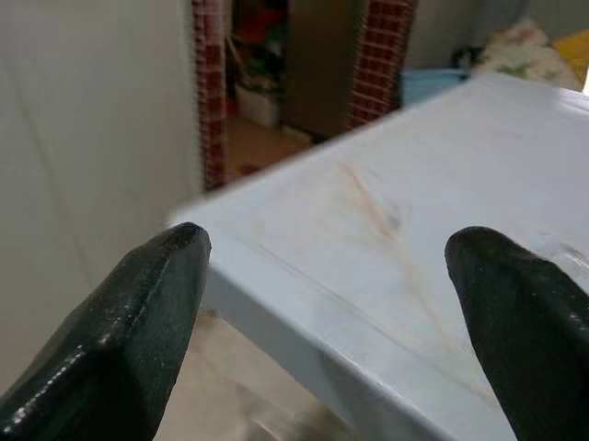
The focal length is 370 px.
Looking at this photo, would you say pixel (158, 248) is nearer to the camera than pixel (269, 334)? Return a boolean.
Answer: true
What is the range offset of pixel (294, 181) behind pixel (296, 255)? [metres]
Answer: roughly 0.07 m
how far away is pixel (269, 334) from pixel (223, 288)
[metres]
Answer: roughly 0.04 m
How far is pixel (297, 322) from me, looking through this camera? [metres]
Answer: roughly 0.18 m
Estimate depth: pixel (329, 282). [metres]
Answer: roughly 0.21 m
